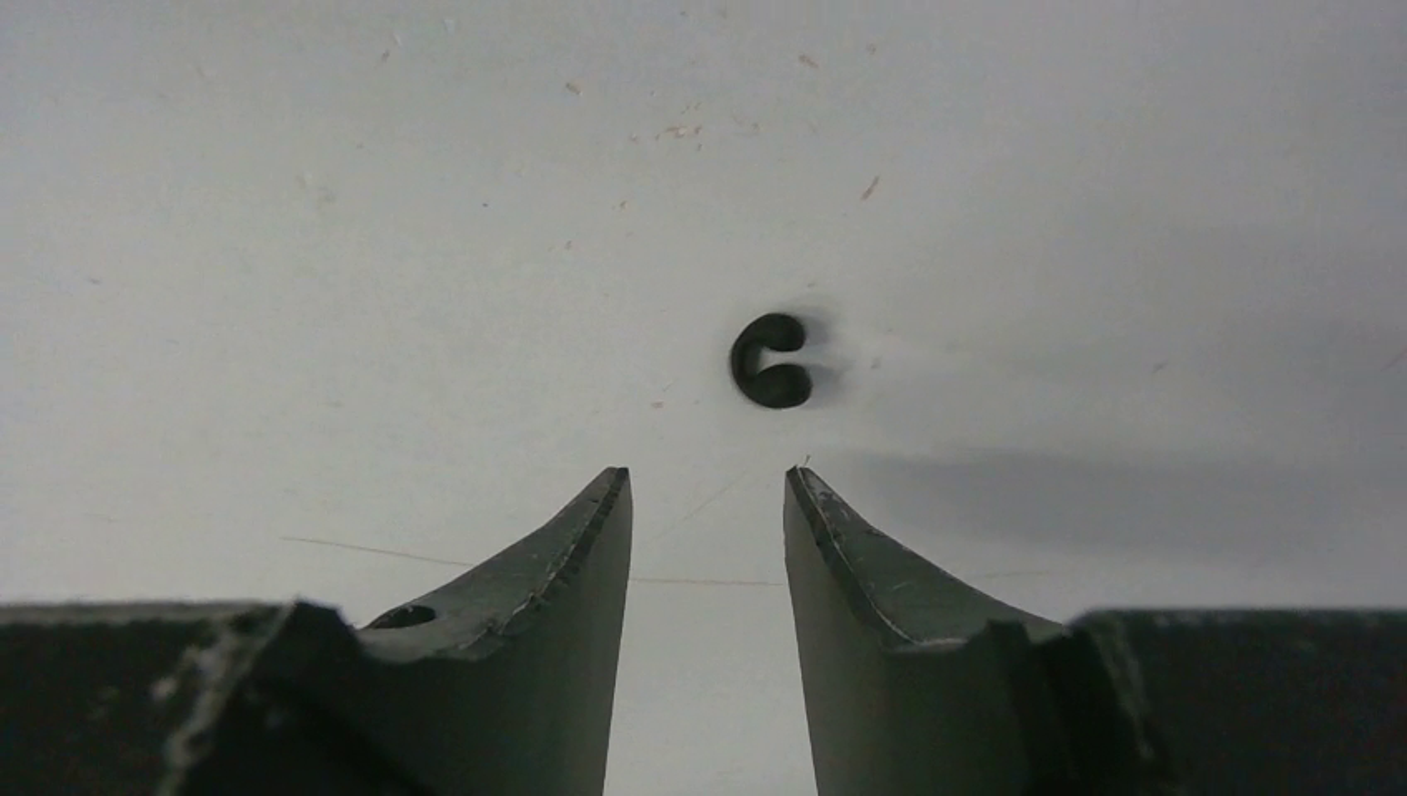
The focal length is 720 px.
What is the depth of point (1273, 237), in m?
0.21
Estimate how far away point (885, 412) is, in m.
0.21
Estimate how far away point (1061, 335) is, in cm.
21.2
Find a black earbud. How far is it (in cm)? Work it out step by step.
Location: (774, 388)
Edge pixels: (763, 316), (775, 408)
Size in pixels = sqrt((775 - 763)^2 + (408 - 316)^2) = 93 px
Actual size: about 2.6 cm
Depth = focal length * actual size / size in pixels = 720 * 2.6 / 93 = 20.1 cm
